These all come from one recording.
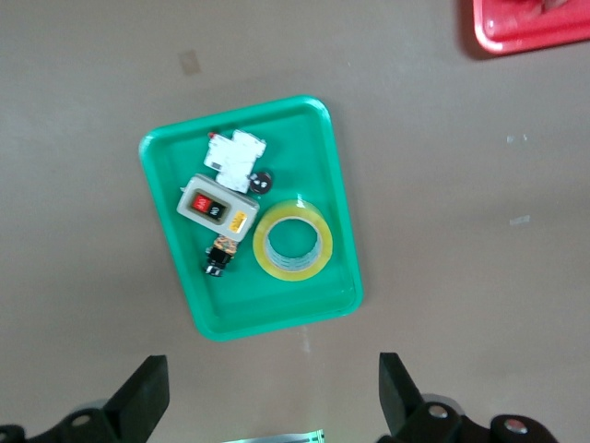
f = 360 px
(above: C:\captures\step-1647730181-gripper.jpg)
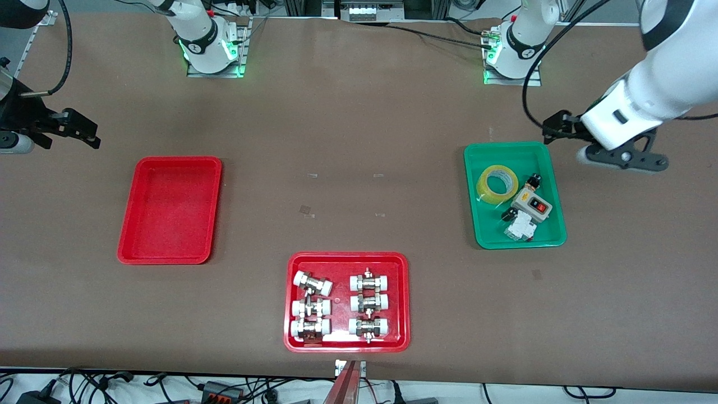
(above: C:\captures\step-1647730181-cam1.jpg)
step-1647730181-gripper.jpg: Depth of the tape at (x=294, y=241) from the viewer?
55.5 centimetres
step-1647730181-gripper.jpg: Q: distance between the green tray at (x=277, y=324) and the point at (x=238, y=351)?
9.8 centimetres
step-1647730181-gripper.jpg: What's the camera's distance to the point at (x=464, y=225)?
55.4 centimetres
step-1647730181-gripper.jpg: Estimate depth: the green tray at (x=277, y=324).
56.3 centimetres
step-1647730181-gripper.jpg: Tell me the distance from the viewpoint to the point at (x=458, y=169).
52.9 centimetres
